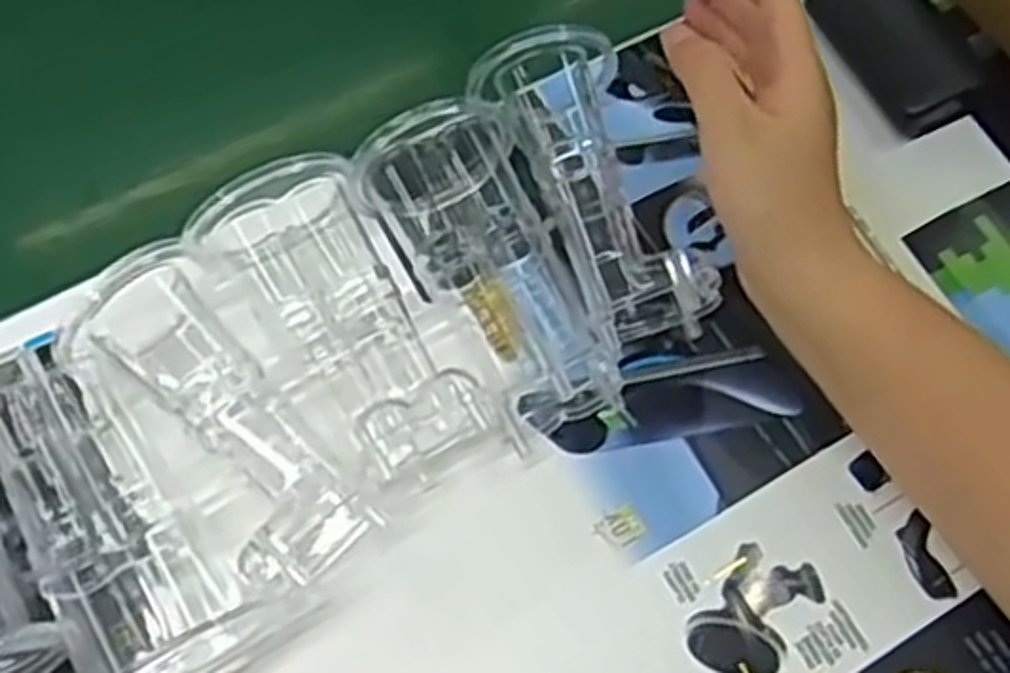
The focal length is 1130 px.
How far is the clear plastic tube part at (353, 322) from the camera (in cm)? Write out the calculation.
Endpoints: (248, 174), (447, 473)
Real span ≈ 14.3 cm
Span in pixels = sqrt((447 - 248)^2 + (473 - 174)^2) = 359 px
Distance = focal length * real span / span in pixels = 1130 * 14.3 / 359 = 45.0 cm
